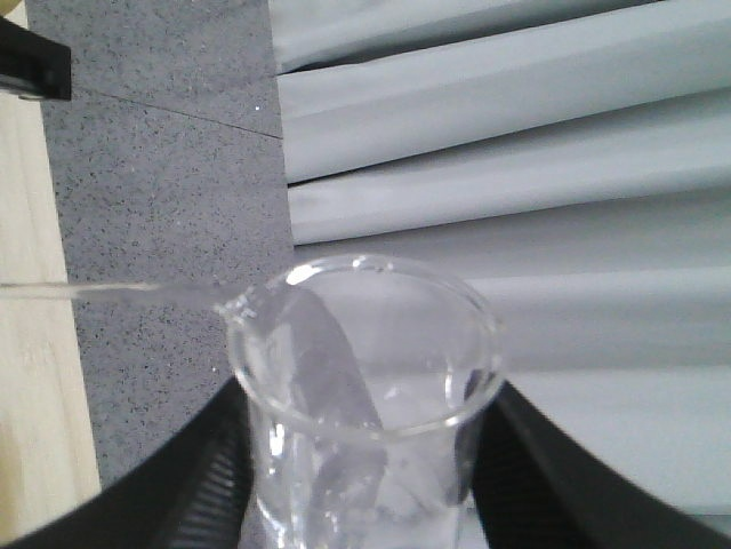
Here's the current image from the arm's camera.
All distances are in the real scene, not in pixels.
Operator: Determine the distance from the point at (213, 321) to the point at (427, 516).
Robot: approximately 0.406 m
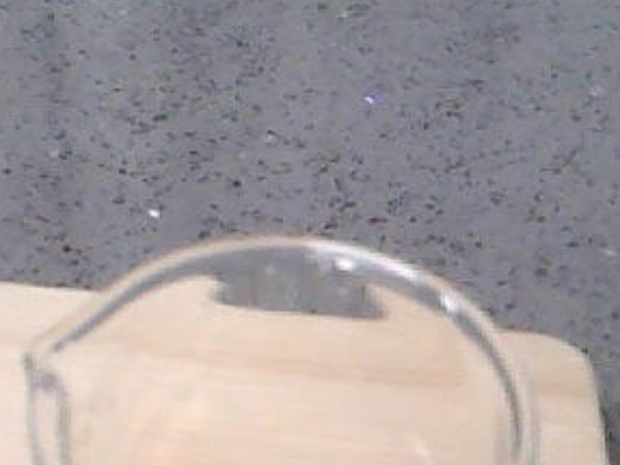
Operator: Determine the distance from the point at (111, 396) to the counter at (439, 24).
Robot: approximately 0.208 m
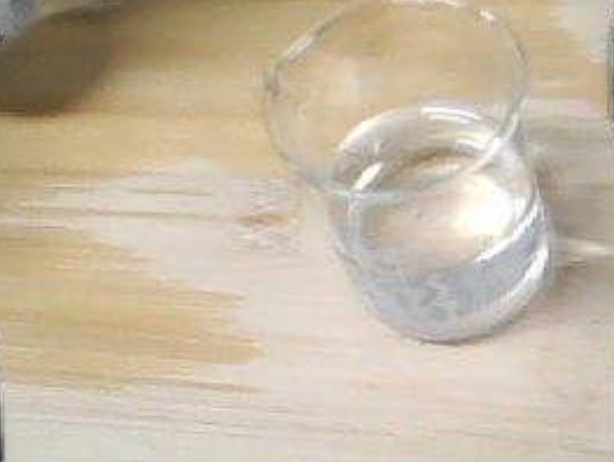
Operator: Determine the distance from the point at (110, 437) to the point at (15, 292).
Robot: approximately 0.048 m
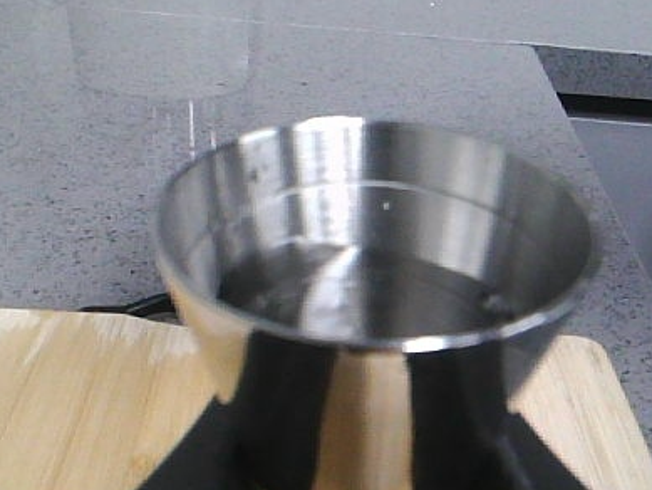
Operator: Determine the distance from the jigger at (377, 240) to the point at (263, 229).
Robot: approximately 0.016 m
